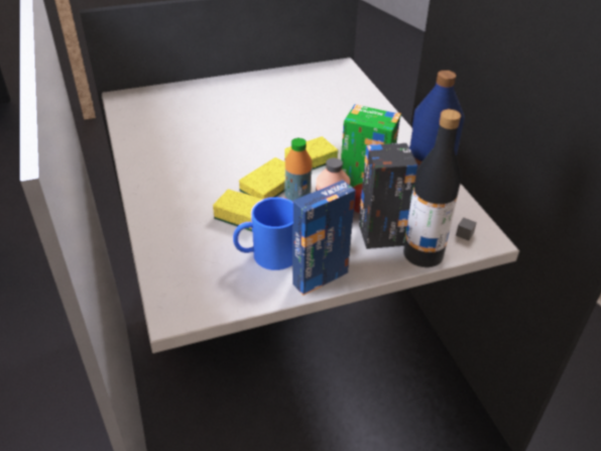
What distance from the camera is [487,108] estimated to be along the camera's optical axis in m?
1.600

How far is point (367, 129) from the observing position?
1213 mm

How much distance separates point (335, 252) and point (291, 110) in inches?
23.45

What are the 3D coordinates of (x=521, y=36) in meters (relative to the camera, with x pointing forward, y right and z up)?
(1.412, 0.508, 0.433)

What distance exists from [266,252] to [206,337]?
18.0cm

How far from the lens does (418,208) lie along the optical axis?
1.064 metres

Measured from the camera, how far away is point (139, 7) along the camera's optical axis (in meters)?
1.496

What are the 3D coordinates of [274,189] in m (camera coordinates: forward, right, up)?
(1.268, -0.052, 0.074)

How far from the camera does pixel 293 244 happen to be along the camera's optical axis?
1.035 metres

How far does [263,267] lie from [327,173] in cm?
21.1

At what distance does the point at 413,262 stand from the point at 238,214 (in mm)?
343

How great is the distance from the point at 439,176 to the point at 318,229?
217 millimetres

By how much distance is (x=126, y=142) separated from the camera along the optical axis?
4.695ft

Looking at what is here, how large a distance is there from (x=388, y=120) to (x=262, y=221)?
0.325 m

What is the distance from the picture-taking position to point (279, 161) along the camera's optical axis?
52.45 inches

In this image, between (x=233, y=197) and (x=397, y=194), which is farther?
(x=233, y=197)

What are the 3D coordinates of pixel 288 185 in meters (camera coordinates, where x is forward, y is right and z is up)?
(1.232, -0.023, 0.080)

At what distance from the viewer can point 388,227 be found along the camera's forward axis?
1.143 metres

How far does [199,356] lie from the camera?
2.087 metres
